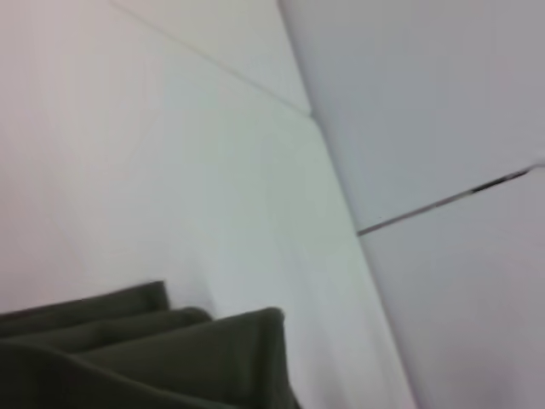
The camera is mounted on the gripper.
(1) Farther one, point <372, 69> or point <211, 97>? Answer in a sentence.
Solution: Point <372, 69> is deeper.
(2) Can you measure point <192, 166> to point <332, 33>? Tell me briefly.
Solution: Around 41.2cm, point to point.
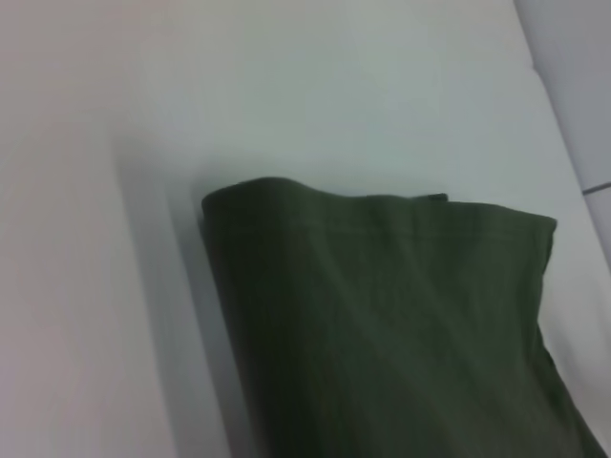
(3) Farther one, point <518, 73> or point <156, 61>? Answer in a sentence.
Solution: Point <518, 73> is deeper.
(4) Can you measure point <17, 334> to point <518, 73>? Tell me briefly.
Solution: Around 65.0cm, point to point.
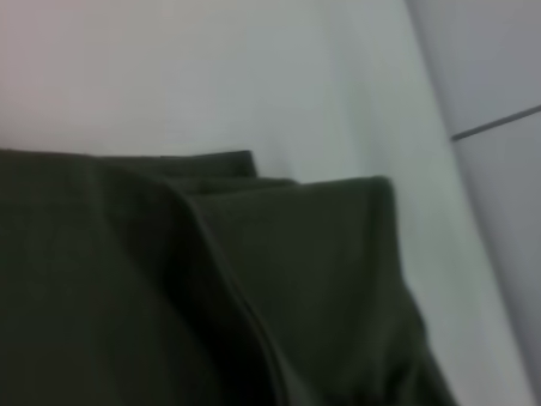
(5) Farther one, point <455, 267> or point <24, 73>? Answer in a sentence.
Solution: Point <455, 267> is deeper.
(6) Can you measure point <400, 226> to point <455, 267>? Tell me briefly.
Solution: Around 11.4cm, point to point.
